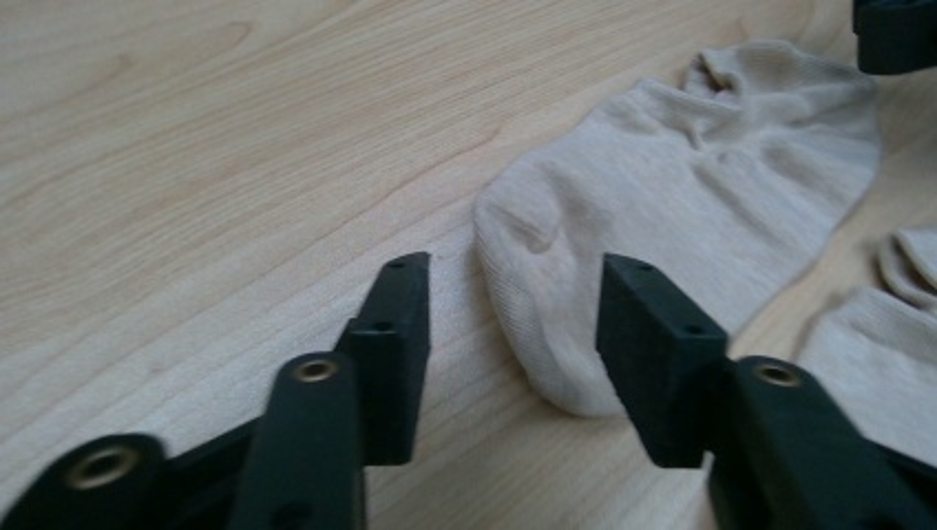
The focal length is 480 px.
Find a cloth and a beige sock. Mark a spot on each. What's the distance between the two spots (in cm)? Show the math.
Cloth: pixel (869, 352), depth ≈ 13.0 cm
Beige sock: pixel (703, 179), depth ≈ 15.8 cm
Gap in the image plane ≈ 6.1 cm
Depth gap = 15.8 − 13.0 = 2.8 cm
Total distance = √(gap in the image plane² + depth gap²) = √(6.1² + 2.8²) = 6.7 cm
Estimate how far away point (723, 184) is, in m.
0.156
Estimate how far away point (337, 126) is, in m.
0.157
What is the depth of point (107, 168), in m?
0.141
